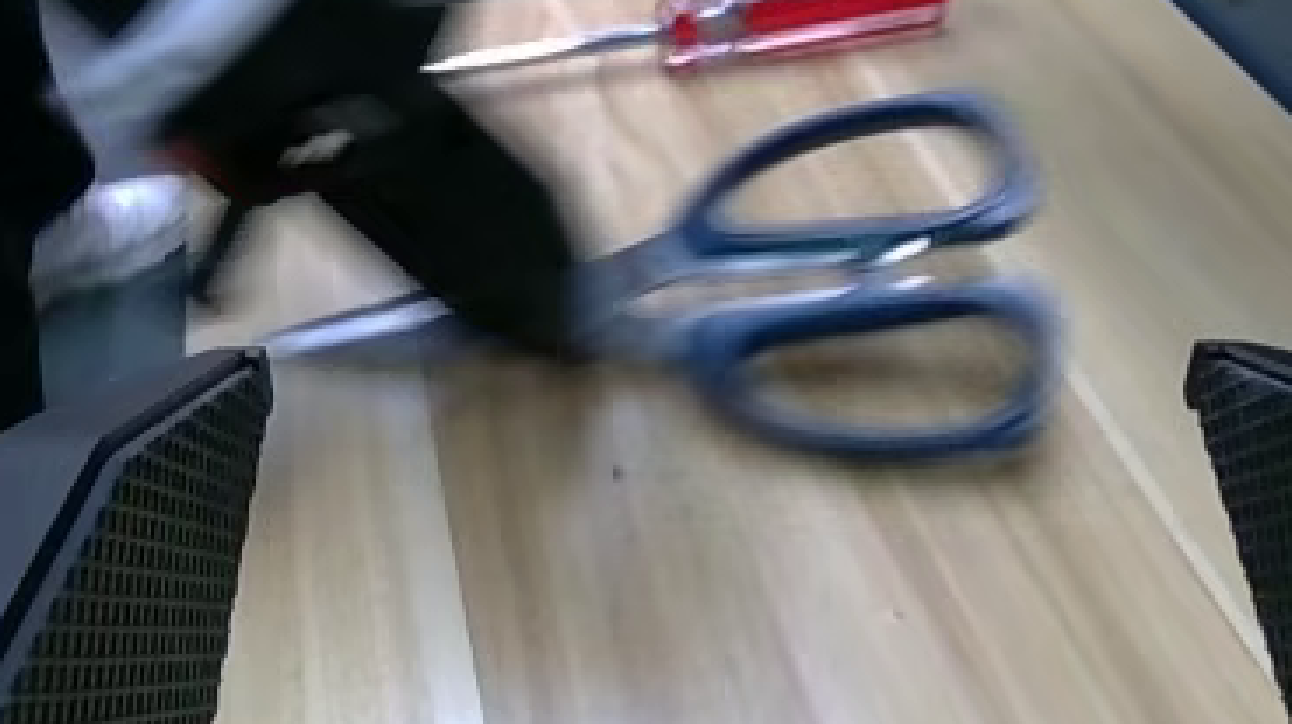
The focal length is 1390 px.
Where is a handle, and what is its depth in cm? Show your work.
Location: (740, 334)
Edge pixels: (695, 381), (1055, 369)
Size in the image = √((1055 - 695)² + (381 - 369)²) = 360 px
Actual size ≈ 7.7 cm
Depth = focal length × actual size / size in the image = 1390 × 7.7 / 360 = 29.7 cm
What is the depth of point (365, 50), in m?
0.251
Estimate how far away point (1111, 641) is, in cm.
25.3
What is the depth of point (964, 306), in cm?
30.9
